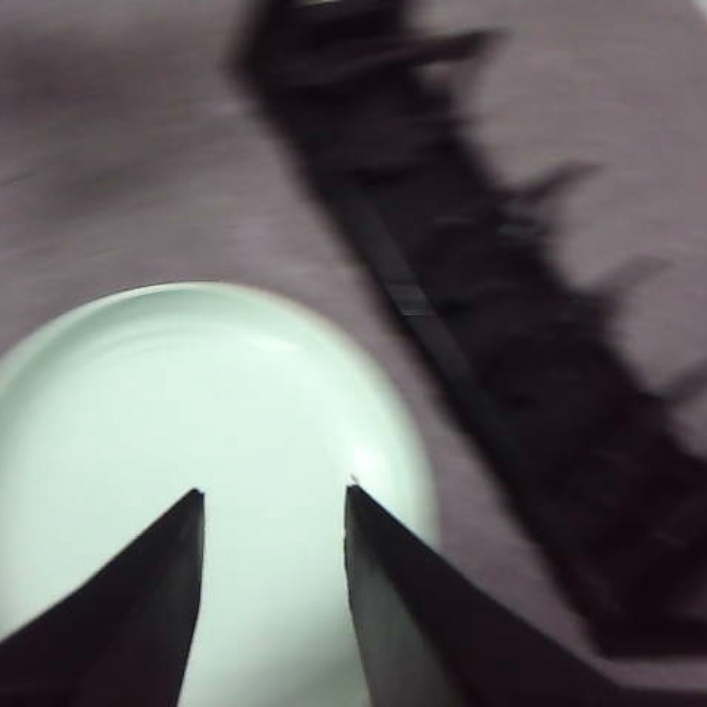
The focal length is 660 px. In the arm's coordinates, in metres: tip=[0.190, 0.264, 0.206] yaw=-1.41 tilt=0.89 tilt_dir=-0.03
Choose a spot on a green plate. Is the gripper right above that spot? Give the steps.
Green plate: at (171, 444)
Going straight down, the gripper lands at: (166, 621)
Offset right in the image ~ -0.006 m
Offset up in the image ~ 0.077 m
Image right, in the arm's axes = (cos(yaw), sin(yaw)) = (cos(-1.41), sin(-1.41)) = (0.160, -0.987)
Image up, in the arm's axes = (-sin(yaw), cos(yaw)) = (0.987, 0.160)
Move = offset right * image right + offset up * image up = -0.006 * (0.160, -0.987) + 0.077 * (0.987, 0.160) = (0.075, 0.018) m
Goal = tip + move = (0.190, 0.264) + (0.075, 0.018) = (0.265, 0.282) m
Distance to move = sqrt(0.075**2 + 0.018**2) = 0.077 m
Lined up (within 0.02 m)? 0.077 >= 0.02, so no
